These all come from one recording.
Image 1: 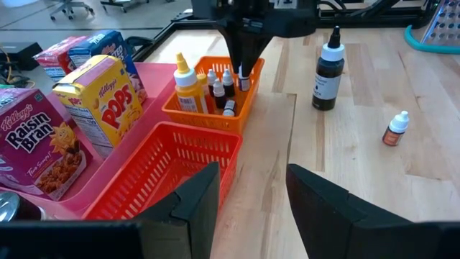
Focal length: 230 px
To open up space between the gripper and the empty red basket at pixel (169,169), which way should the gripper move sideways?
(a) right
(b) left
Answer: a
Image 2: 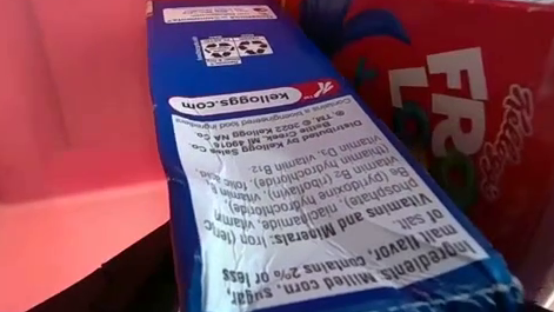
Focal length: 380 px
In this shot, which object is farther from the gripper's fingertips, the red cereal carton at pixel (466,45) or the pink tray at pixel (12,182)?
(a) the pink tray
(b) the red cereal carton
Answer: a
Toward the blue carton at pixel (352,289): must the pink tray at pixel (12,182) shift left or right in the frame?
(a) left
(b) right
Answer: b
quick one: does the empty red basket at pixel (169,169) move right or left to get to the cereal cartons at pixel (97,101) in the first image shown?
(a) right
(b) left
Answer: b
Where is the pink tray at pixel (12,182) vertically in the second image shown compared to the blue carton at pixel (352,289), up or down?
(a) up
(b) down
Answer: a
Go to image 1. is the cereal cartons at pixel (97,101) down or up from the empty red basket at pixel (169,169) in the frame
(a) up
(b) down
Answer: a
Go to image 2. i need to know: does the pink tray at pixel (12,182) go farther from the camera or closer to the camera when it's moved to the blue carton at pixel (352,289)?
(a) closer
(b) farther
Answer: a
